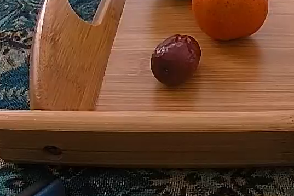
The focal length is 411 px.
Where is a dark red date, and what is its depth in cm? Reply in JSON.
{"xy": [176, 59], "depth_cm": 18.6}
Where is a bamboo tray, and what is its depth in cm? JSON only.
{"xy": [72, 45], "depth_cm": 19.3}
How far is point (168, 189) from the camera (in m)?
0.15
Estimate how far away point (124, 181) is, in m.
0.15
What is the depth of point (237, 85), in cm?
19.7
